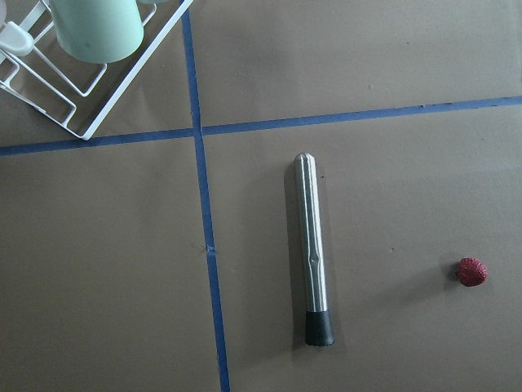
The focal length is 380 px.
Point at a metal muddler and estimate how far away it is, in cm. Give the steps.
Position in the image: (320, 332)
Edges: (308, 152), (320, 345)
Size in the image = √((320 − 308)² + (345 − 152)²) = 193 px
Actual size ≈ 20.7 cm
Depth = focal length × actual size / size in the image = 380 × 20.7 / 193 = 40.8 cm
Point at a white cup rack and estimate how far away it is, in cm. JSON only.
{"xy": [82, 93], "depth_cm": 40.9}
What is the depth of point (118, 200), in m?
0.419
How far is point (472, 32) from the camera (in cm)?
46.0
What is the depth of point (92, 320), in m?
0.409
